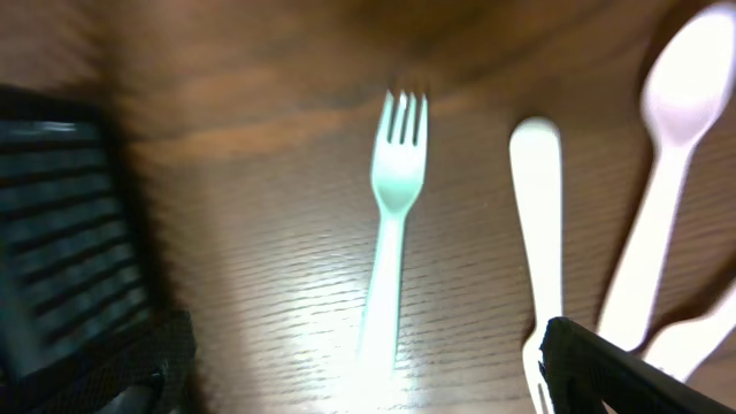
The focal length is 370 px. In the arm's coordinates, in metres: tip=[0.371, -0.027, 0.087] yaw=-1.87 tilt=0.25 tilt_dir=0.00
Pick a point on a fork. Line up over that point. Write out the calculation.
Fork: pixel (396, 197)
Spot straight below the gripper: (380, 234)
Gap right in the image ≈ 0.008 m
Gap up in the image ≈ 0.019 m
Image right, in the arm's axes = (cos(yaw), sin(yaw)) = (cos(-1.87), sin(-1.87)) = (-0.295, -0.956)
Image up, in the arm's axes = (-sin(yaw), cos(yaw)) = (0.956, -0.295)
Move = gap right * image right + gap up * image up = 0.008 * (-0.295, -0.956) + 0.019 * (0.956, -0.295) = (0.016, -0.013) m
New position = tip + move = (0.371, -0.027) + (0.016, -0.013) = (0.387, -0.040) m
Distance to move = sqrt(0.016^2 + (-0.013)^2) = 0.021 m
Lined up already (within 0.02 m)? 0.021 >= 0.02, so no
